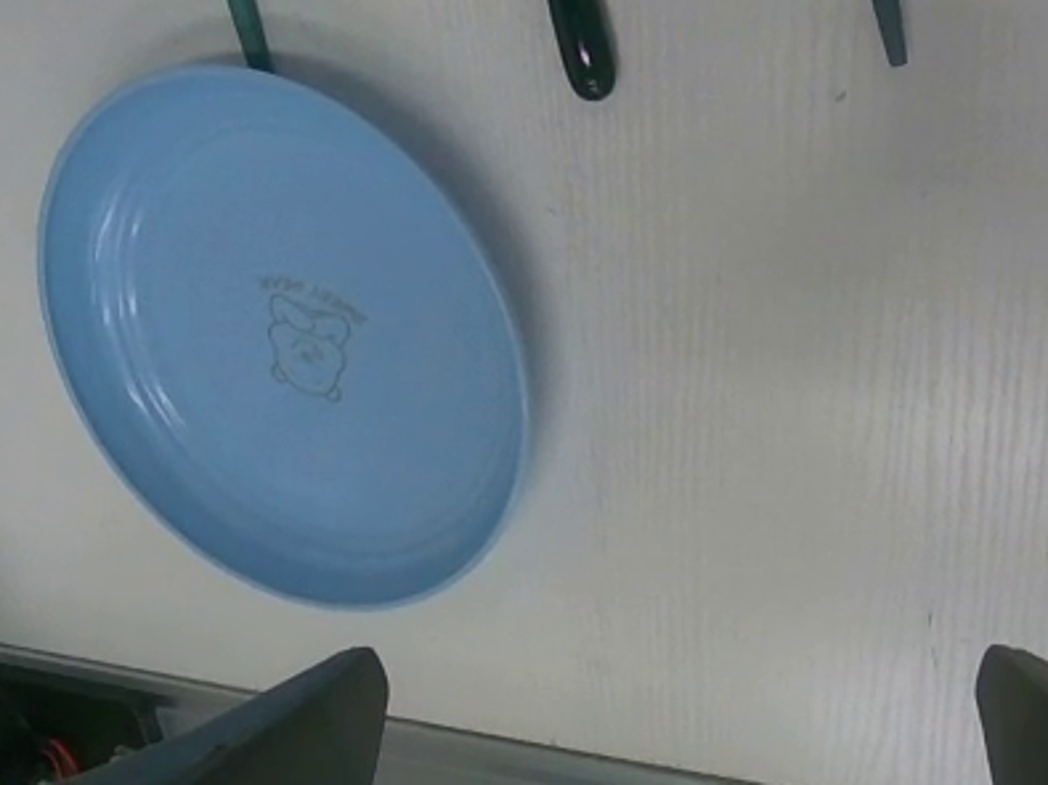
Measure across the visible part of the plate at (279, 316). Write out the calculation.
Actual size ~ 19.3 cm
Edges: (109, 102), (460, 571)
Size in pixels = sqrt((460 - 109)**2 + (571 - 102)**2) = 586 px
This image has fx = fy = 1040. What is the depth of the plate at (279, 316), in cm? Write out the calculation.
Distance from the camera = focal length * actual size / size in pixels = 1040 * 19.3 / 586 = 34.3 cm
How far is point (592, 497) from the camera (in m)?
0.38
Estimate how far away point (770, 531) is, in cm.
36.4
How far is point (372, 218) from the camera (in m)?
0.35
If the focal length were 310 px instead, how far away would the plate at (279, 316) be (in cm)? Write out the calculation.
Distance from the camera = focal length * actual size / size in pixels = 310 * 19.3 / 586 = 10.2 cm
